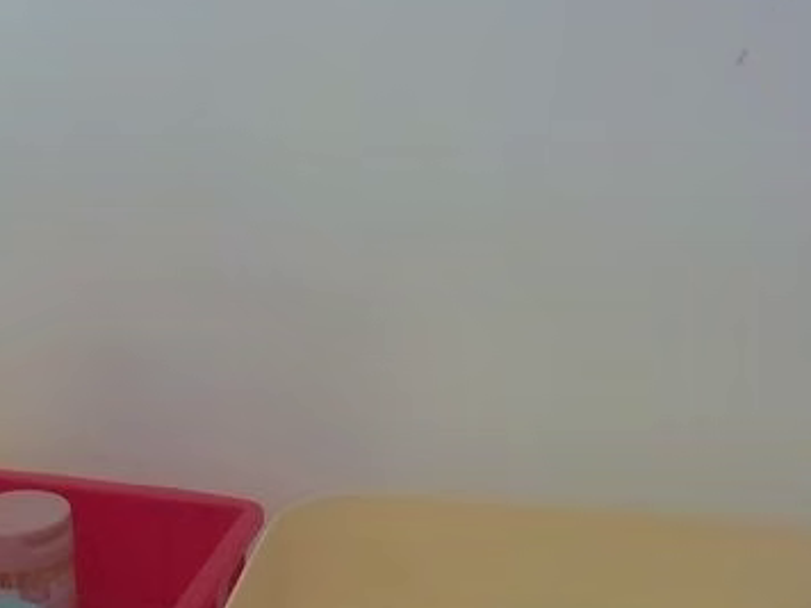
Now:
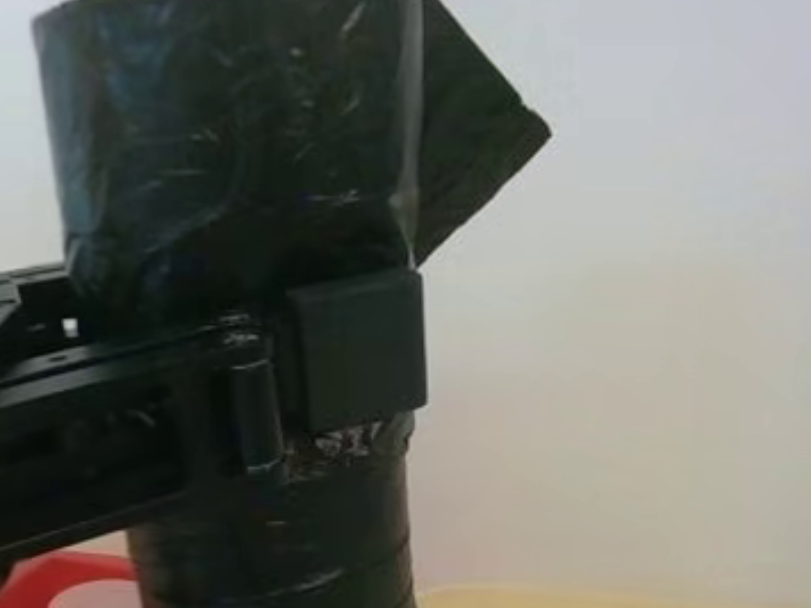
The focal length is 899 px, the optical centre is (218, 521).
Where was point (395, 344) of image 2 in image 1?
moved
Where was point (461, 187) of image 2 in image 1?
moved
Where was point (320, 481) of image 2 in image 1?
moved
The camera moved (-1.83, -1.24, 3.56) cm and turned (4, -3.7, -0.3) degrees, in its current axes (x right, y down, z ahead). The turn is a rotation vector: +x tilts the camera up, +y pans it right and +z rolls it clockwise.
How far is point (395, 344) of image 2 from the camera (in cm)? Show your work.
Same point in image 1: it moved, so can't triangulate
Depth by eye ≈ 13.2 cm
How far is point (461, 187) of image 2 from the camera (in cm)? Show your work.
Same point in image 1: it moved, so can't triangulate
Depth by eye ≈ 13.7 cm
